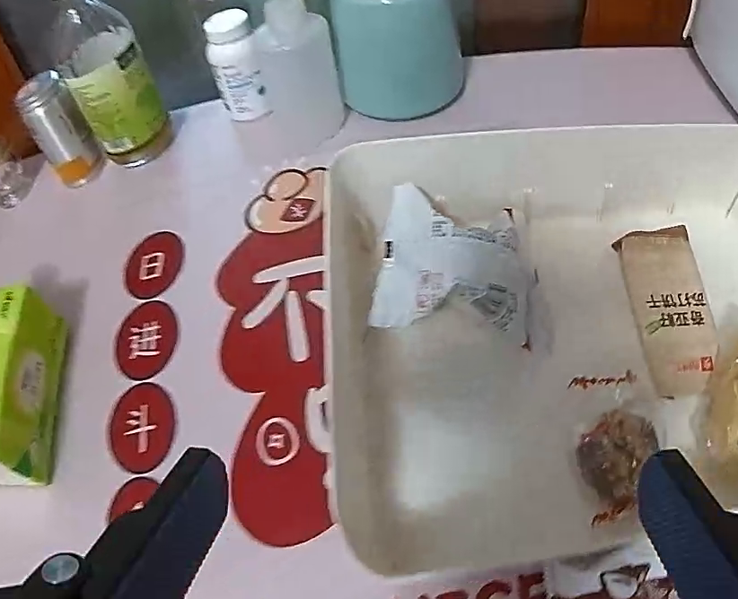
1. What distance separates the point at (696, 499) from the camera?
Roughly 8.3 centimetres.
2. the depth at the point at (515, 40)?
Roughly 54.4 centimetres.
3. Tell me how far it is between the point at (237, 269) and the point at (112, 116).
Roughly 18.9 centimetres.
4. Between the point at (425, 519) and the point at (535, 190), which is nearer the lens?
The point at (425, 519).
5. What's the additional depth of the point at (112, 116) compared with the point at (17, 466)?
Roughly 12.9 centimetres.
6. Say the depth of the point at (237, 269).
Roughly 40.2 centimetres.
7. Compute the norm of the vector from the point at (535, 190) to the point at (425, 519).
Roughly 22.4 centimetres.
